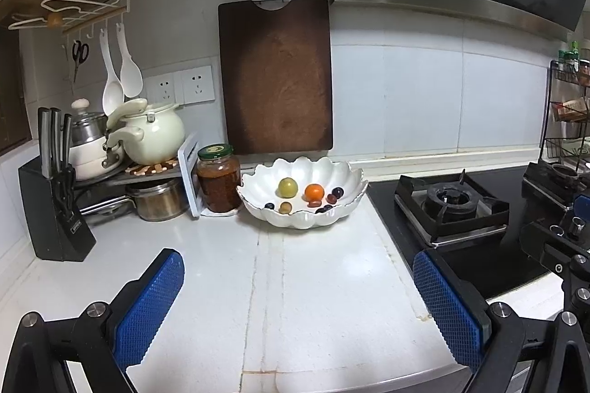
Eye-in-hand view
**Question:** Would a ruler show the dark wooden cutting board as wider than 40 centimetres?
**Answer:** nope

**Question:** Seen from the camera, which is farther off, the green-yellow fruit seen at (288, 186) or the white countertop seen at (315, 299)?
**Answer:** the green-yellow fruit

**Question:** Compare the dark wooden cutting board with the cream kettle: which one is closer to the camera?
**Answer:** the cream kettle

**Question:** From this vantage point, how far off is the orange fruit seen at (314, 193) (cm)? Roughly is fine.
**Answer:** approximately 63 centimetres

